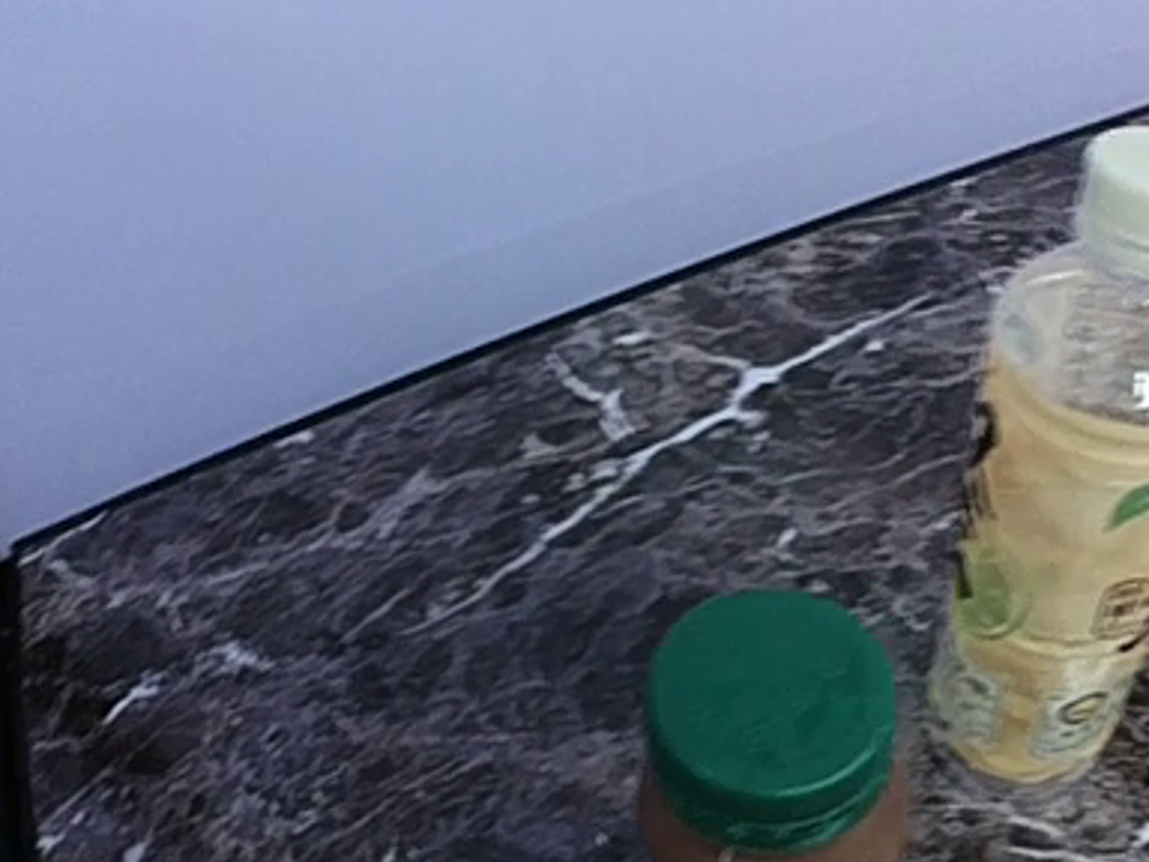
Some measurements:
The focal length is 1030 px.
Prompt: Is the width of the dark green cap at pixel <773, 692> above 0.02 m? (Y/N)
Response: Y

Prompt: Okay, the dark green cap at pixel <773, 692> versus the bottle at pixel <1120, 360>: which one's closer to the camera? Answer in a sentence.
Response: It's the dark green cap.

